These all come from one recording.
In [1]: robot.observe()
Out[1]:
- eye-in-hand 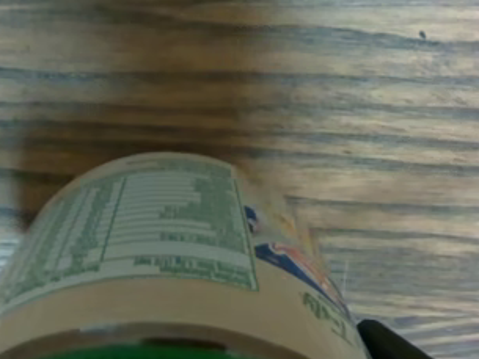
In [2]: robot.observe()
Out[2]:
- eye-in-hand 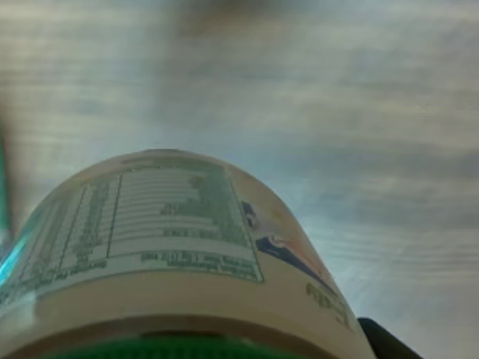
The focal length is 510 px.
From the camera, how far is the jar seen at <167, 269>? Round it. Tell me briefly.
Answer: 3 inches or so.
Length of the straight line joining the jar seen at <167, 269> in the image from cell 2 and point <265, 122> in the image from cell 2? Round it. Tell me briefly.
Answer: About 5 inches, straight-line.
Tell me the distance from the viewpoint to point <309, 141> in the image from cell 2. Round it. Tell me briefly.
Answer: Depth: 8 inches.
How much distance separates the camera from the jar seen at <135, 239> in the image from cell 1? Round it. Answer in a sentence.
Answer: It's 3 inches away.
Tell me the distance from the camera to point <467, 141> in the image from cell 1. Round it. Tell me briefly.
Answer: 4 inches or so.
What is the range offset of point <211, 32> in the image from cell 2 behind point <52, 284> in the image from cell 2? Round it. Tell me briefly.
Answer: 5 inches farther.
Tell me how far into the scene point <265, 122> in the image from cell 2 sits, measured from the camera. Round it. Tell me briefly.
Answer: 8 inches, roughly.
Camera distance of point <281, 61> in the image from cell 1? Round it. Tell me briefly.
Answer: Around 4 inches.
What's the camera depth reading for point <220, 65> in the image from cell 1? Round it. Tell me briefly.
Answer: 4 inches, roughly.
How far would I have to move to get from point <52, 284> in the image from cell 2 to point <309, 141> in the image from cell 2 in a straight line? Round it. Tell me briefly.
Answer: 6 inches
